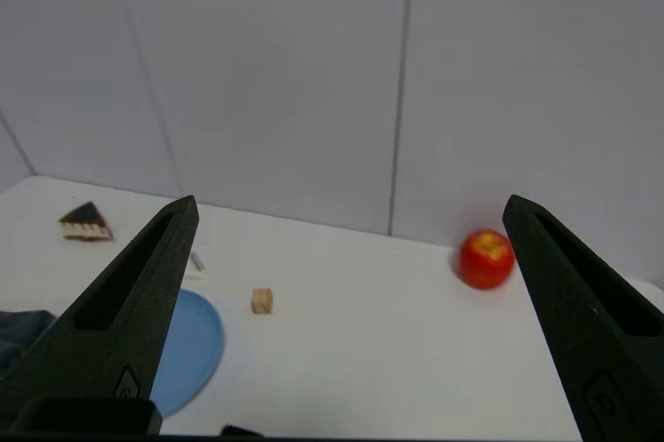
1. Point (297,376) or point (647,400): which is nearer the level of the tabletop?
point (297,376)
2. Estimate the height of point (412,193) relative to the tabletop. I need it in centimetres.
9.5 cm
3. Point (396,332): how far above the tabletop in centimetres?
0.0 cm
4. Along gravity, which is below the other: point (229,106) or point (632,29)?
point (229,106)
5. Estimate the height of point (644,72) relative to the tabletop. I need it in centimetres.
29.1 cm
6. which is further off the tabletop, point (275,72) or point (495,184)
point (275,72)
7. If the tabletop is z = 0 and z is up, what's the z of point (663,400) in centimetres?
38.4 cm
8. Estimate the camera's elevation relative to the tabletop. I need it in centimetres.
44.4 cm
